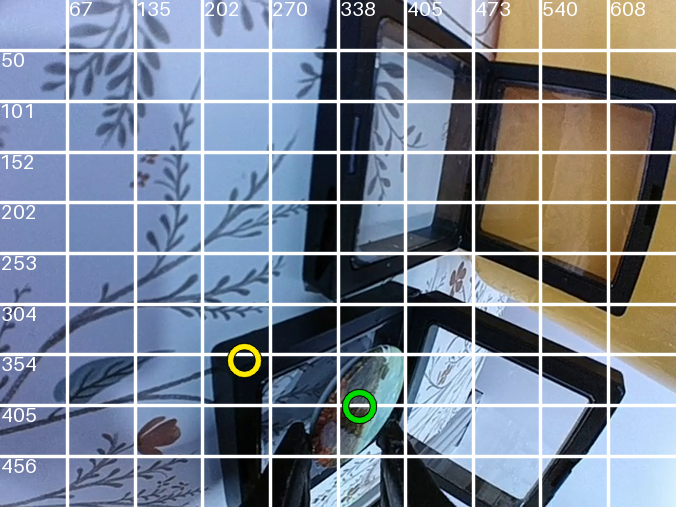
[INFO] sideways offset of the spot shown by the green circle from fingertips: 0.004 metres right.
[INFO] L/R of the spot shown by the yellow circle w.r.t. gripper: Left.
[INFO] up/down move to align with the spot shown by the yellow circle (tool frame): 0.038 metres up.
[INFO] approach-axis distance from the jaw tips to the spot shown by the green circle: 0.007 metres.
